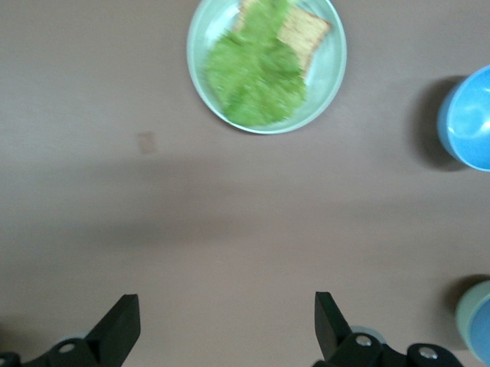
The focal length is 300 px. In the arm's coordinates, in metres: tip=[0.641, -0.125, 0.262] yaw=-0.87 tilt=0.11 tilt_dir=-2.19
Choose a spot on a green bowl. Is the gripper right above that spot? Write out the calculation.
Green bowl: pixel (215, 17)
Where the gripper would land: (234, 193)
Offset right in the image ≈ -0.018 m
Offset up in the image ≈ 0.234 m
Image right, in the arm's axes = (cos(yaw), sin(yaw)) = (cos(-0.87), sin(-0.87)) = (0.645, -0.764)
Image up, in the arm's axes = (-sin(yaw), cos(yaw)) = (0.764, 0.645)
Move = offset right × image right + offset up × image up = -0.018 × (0.645, -0.764) + 0.234 × (0.764, 0.645) = (0.167, 0.165) m
New position = tip + move = (0.641, -0.125) + (0.167, 0.165) = (0.808, 0.040) m
Length of the move = √(0.167² + 0.165²) = 0.235 m
Lined up (within 0.02 m)? 0.235 ≥ 0.02, so no
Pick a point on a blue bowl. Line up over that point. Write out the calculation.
Blue bowl: pixel (463, 118)
Where the gripper would land: (234, 193)
Offset right in the image ≈ 0.319 m
Offset up in the image ≈ 0.099 m
Image right, in the arm's axes = (cos(yaw), sin(yaw)) = (cos(-0.87), sin(-0.87)) = (0.645, -0.764)
Image up, in the arm's axes = (-sin(yaw), cos(yaw)) = (0.764, 0.645)
Move = offset right × image right + offset up × image up = 0.319 × (0.645, -0.764) + 0.099 × (0.764, 0.645) = (0.281, -0.180) m
New position = tip + move = (0.641, -0.125) + (0.281, -0.180) = (0.922, -0.305) m
Length of the move = √(0.281² + (-0.180)²) = 0.334 m
Lined up before moving (within 0.02 m)? 0.334 ≥ 0.02, so no
